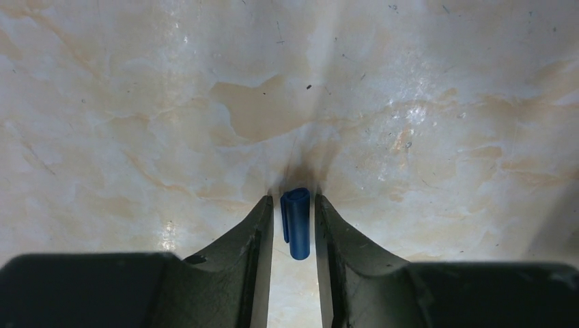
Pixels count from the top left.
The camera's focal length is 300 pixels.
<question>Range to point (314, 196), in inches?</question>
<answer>About 5.9 inches from the camera.</answer>
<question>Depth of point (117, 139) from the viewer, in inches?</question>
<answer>Somewhere near 5.5 inches.</answer>
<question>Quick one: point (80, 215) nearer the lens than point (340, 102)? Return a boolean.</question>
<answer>False</answer>
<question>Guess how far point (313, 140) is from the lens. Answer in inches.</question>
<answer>Somewhere near 5.3 inches.</answer>
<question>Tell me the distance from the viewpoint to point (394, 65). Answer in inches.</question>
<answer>Estimated at 4.6 inches.</answer>
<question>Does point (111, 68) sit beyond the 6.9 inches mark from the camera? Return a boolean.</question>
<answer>False</answer>
